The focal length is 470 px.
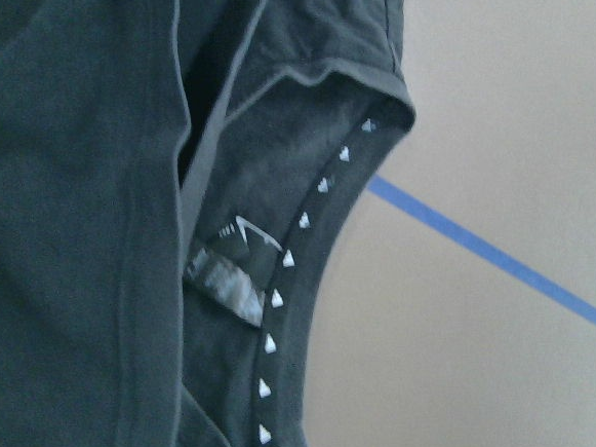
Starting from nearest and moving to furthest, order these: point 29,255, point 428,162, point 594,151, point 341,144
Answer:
1. point 29,255
2. point 341,144
3. point 428,162
4. point 594,151

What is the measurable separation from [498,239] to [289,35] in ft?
0.544

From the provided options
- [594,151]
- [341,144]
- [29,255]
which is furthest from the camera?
[594,151]

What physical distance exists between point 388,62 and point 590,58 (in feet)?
0.602

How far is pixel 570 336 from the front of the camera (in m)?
0.299

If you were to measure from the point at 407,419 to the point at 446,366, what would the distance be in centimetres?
3.6

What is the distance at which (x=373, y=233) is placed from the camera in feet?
0.801

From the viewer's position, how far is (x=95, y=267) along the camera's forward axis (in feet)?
0.565

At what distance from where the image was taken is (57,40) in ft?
0.592

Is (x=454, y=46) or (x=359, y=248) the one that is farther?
(x=454, y=46)

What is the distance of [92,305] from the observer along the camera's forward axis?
17.0 cm

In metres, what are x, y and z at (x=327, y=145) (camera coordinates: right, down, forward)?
(0.015, -0.039, 0.235)

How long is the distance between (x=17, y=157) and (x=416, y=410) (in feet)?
0.711

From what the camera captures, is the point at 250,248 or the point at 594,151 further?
the point at 594,151

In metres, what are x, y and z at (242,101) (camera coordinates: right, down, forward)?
(-0.025, -0.055, 0.212)

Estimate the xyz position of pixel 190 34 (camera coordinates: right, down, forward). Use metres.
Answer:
(-0.047, -0.082, 0.206)

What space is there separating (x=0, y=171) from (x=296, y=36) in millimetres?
143

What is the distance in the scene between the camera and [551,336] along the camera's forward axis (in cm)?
29.2

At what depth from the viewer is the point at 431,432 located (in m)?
0.250

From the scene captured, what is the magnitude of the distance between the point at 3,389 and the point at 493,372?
240mm

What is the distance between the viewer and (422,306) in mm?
253

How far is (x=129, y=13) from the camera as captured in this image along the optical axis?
193mm

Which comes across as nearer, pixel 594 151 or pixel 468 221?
pixel 468 221
